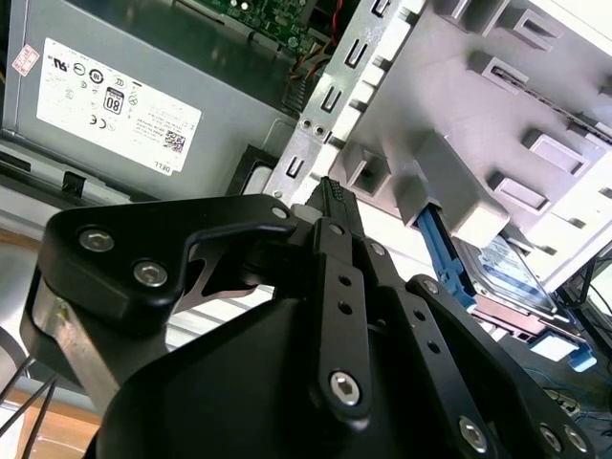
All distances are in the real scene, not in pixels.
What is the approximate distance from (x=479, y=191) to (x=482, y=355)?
166 millimetres

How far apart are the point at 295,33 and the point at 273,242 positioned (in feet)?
0.795

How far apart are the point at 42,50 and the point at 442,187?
254mm

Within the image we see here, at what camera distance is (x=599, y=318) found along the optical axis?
3.675ft

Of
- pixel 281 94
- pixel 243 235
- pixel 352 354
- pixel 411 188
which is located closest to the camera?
pixel 352 354

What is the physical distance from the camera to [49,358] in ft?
0.271

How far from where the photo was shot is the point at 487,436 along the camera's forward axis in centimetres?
6.5

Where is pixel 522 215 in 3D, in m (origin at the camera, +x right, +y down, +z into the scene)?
(0.221, -0.012, 0.382)

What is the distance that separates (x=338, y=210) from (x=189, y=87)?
0.102m

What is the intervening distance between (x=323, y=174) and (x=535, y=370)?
1831mm

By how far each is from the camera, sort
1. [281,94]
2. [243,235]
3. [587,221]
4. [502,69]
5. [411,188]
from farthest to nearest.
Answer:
[587,221] > [411,188] > [502,69] > [281,94] > [243,235]

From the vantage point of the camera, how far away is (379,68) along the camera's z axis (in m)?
0.322

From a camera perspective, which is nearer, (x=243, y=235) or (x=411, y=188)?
(x=243, y=235)

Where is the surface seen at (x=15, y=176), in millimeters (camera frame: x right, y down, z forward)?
(-155, -27, 201)

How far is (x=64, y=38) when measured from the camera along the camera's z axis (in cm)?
17.5

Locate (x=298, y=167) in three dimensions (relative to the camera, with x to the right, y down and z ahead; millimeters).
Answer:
(-3, -30, 190)

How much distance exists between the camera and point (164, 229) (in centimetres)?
8.7

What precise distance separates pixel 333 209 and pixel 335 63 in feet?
0.224

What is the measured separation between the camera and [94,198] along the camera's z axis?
0.208m

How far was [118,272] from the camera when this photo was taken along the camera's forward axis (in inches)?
2.80

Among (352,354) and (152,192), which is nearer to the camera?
(352,354)

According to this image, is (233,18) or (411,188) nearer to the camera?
(233,18)

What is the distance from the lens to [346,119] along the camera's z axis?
0.347 meters
